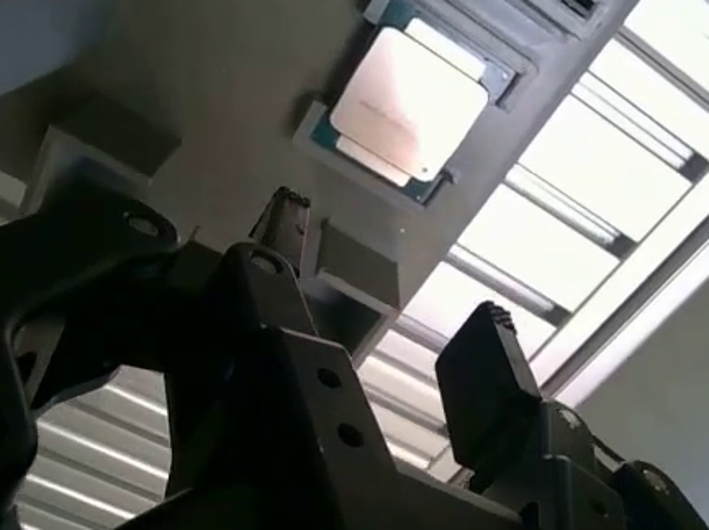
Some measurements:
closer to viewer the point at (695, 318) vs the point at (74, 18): The point at (74, 18).
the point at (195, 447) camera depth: 9.2 cm.
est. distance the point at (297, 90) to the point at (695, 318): 123.8 cm.
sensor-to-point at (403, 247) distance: 25.6 cm.
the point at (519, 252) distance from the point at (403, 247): 4.9 cm.
